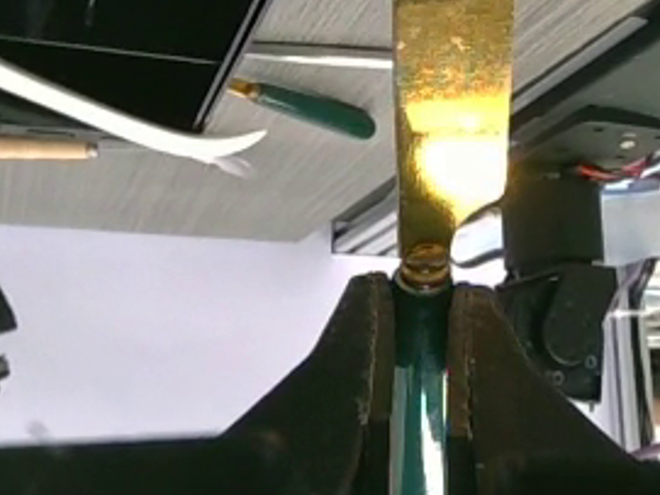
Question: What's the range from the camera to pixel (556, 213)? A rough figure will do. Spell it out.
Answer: five hundred fifty millimetres

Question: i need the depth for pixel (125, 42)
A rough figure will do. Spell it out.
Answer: three hundred seven millimetres

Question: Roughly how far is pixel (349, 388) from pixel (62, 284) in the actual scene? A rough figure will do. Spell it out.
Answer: seven hundred seventeen millimetres

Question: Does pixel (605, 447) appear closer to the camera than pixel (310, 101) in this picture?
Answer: yes

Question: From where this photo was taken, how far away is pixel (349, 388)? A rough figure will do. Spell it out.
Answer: ninety-nine millimetres

